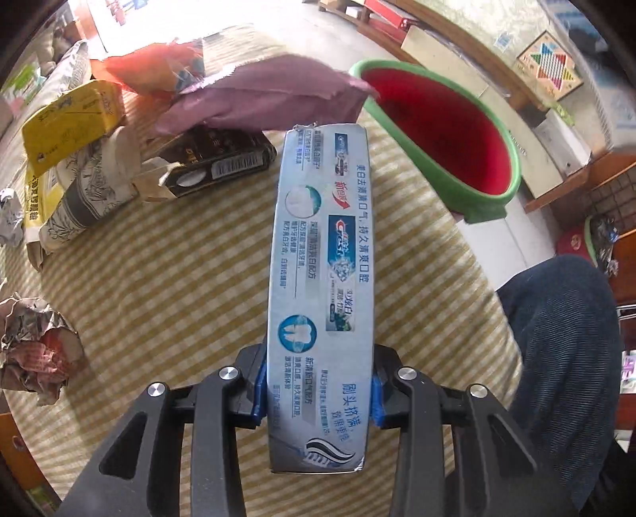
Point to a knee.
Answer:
[564,342]

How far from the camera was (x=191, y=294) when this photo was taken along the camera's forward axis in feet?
0.404

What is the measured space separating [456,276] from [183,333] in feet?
0.566

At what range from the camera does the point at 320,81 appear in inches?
3.90

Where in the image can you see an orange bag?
(151, 67)

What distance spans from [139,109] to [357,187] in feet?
0.720

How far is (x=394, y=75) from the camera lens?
0.828 ft

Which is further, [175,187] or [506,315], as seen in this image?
[506,315]

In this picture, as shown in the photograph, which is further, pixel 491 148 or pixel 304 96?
pixel 491 148

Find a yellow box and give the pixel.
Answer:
[67, 123]

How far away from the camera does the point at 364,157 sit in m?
0.098

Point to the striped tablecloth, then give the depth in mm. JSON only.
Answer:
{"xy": [167, 278], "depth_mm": 123}

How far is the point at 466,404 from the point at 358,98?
0.489 ft

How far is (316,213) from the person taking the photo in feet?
0.305

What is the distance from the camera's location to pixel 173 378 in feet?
0.365

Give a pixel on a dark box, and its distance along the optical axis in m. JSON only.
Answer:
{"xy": [214, 159], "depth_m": 0.118}

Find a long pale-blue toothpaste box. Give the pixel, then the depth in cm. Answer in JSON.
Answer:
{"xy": [320, 278], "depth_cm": 8.8}

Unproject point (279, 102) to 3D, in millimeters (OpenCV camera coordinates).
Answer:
(-21, -88, 107)

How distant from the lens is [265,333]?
0.124 meters

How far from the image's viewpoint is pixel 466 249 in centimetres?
15.1

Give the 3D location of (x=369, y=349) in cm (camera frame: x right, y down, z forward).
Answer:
(1.8, 2.9, 8.4)

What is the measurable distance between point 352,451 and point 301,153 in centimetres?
12.5

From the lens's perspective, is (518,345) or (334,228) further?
(518,345)
